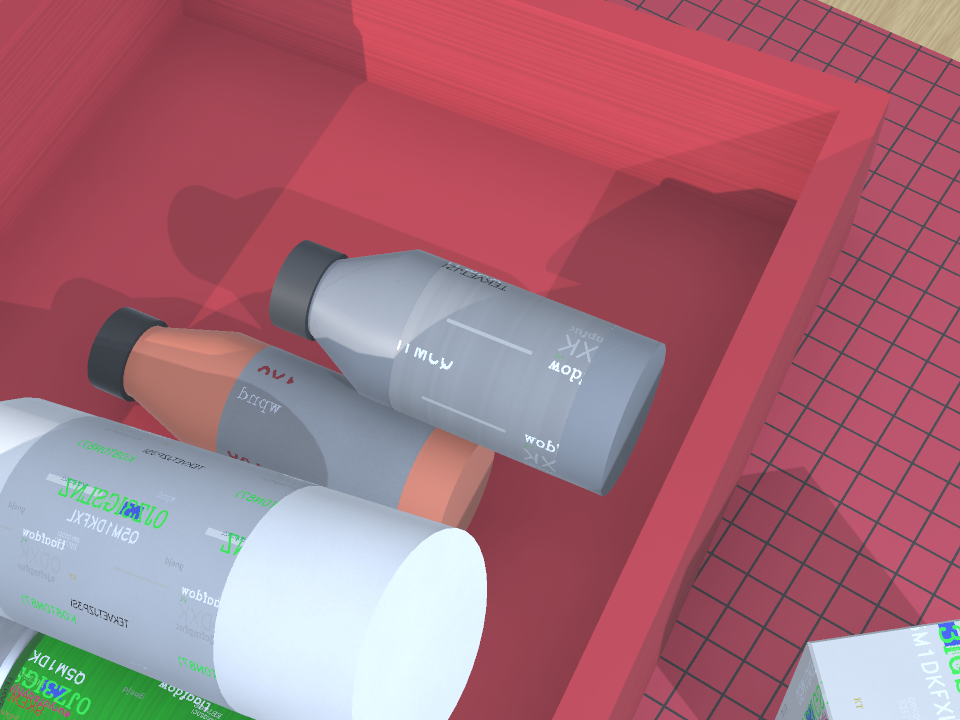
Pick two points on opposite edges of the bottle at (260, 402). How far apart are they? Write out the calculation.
Actual size ~ 14.0 cm
Edges: (91, 349), (489, 474)
Apparent size = sqrt((489 - 91)**2 + (474 - 349)**2) = 417 px
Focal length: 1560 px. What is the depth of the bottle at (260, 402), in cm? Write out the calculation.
Depth = focal length * actual size / apparent size = 1560 * 14.0 / 417 = 52.4 cm
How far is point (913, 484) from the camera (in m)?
0.531
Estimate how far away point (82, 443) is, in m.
0.407
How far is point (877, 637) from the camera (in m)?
0.411
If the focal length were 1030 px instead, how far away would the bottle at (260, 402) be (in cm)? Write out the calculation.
Depth = focal length * actual size / apparent size = 1030 * 14.0 / 417 = 34.6 cm
